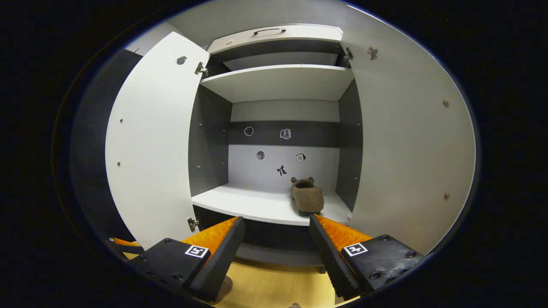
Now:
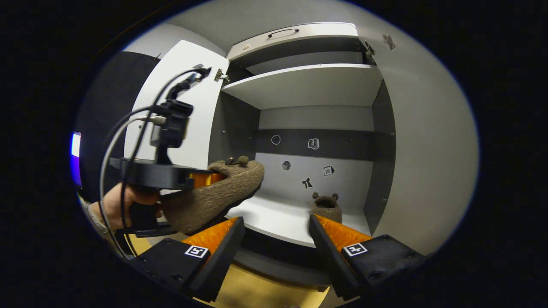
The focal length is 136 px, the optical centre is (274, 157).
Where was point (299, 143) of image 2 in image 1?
[272, 133]
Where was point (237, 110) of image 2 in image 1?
[213, 103]
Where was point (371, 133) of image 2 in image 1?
[338, 123]
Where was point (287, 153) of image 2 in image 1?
[260, 143]
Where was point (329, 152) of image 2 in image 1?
[300, 141]
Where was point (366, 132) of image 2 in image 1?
[333, 123]
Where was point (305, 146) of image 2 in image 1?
[277, 136]
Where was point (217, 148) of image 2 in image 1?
[195, 141]
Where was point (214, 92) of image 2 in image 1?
[194, 85]
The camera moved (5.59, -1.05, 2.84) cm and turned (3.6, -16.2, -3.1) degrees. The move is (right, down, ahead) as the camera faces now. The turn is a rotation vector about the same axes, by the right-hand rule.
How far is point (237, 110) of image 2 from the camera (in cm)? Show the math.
Same point in image 1: (213, 103)
Lens distortion: too large to triangulate
Depth ≈ 50.1 cm
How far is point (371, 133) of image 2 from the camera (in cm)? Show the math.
Same point in image 1: (338, 123)
Lens distortion: too large to triangulate
Depth ≈ 39.9 cm
